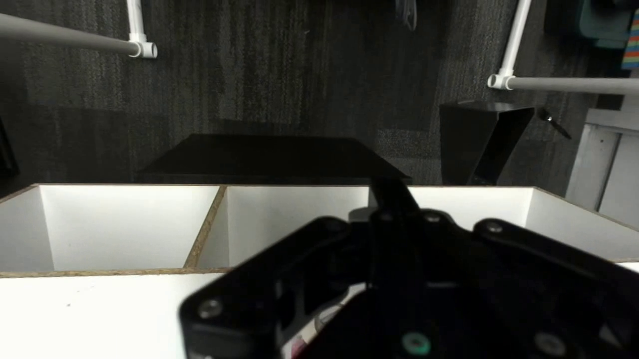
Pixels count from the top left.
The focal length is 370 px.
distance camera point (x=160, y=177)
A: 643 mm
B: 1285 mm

A

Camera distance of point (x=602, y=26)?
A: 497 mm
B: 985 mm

B

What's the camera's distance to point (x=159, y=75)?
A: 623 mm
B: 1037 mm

B

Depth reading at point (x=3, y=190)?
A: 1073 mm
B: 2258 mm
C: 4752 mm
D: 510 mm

A

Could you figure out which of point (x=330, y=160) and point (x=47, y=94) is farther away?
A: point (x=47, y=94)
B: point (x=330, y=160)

A

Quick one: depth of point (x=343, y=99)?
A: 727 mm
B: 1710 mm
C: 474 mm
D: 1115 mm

D

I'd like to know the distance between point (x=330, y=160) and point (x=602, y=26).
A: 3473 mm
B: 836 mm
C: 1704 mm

B

